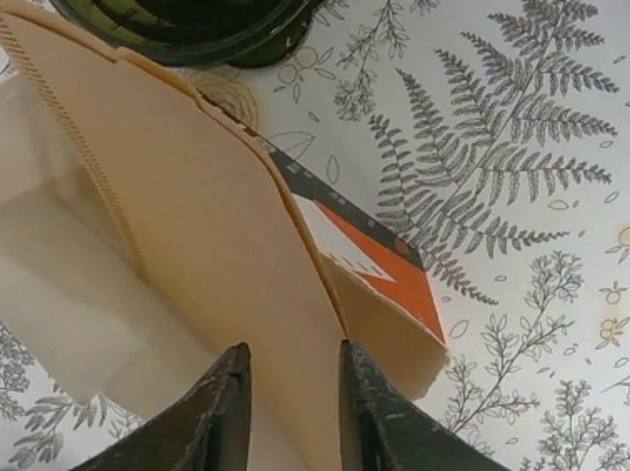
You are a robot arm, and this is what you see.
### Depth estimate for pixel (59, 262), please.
The depth of pixel (59, 262) is 6.6 inches.

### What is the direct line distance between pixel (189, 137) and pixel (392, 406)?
From pixel (189, 137) to pixel (392, 406) it is 2.9 inches.

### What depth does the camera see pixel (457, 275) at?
Seen from the camera, pixel (457, 275) lies at a depth of 11.6 inches.

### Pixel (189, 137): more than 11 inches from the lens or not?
No.

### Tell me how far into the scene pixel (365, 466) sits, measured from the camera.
From the lens, pixel (365, 466) is about 3.6 inches away.

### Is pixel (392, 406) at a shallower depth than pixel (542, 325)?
Yes.

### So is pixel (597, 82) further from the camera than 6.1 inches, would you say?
Yes.

